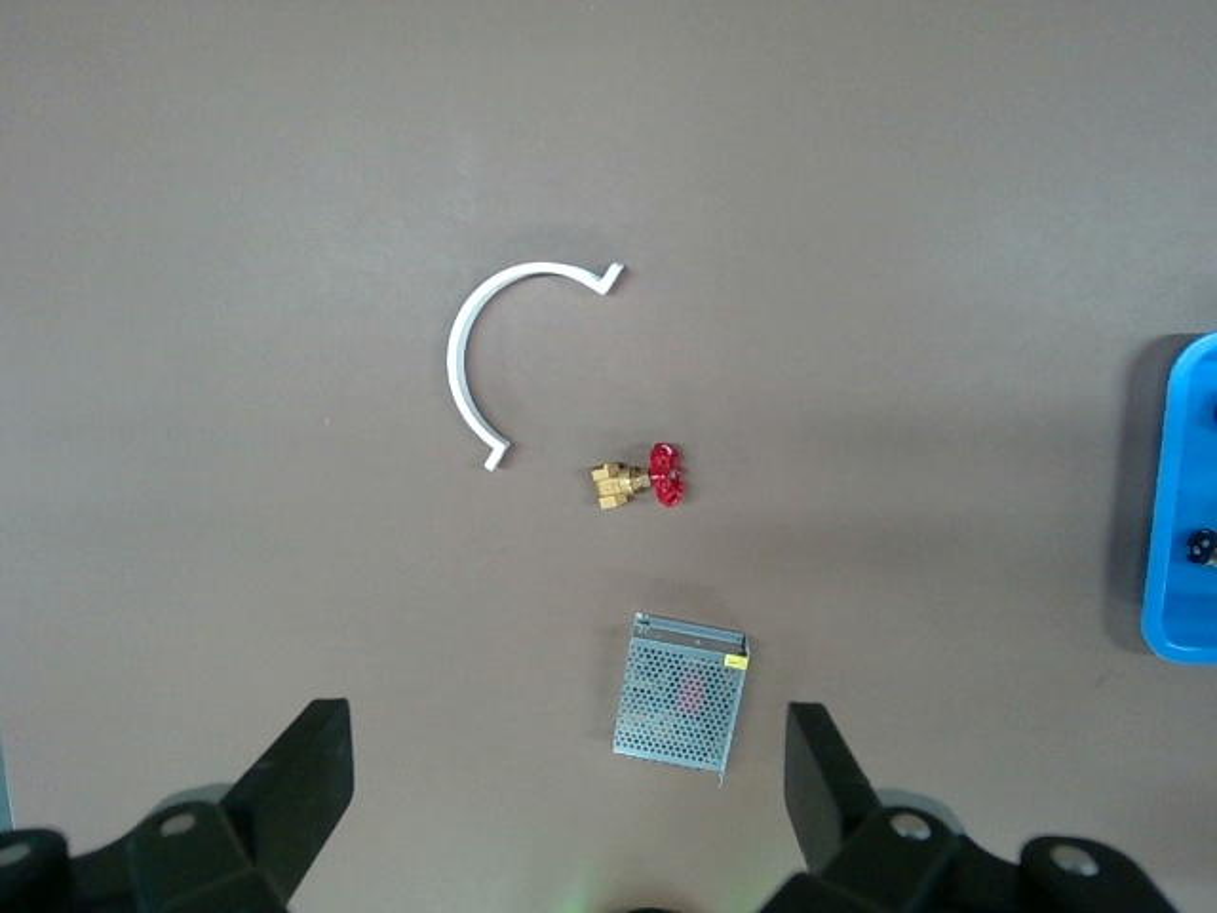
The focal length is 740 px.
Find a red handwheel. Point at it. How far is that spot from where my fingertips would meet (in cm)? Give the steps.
Where the fingertips would meet: at (568, 743), depth ≈ 16.4 cm
Red handwheel: at (666, 457), depth ≈ 58.9 cm
Forward = object depth - fingertip depth = 58.9 - 16.4 = 42.5 cm
Right of the fingertips ≈ 5.2 cm
Down from the fingertips ≈ -6.8 cm
Straight-line distance = sqrt(forward^2 + right^2 + down^2) = sqrt(42.5^2 + 5.2^2 + (-6.8)^2) = 43.4 cm
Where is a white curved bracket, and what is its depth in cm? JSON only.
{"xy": [459, 341], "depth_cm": 60.6}
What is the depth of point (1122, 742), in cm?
63.5
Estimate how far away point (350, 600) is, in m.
0.678
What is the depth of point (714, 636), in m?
0.642
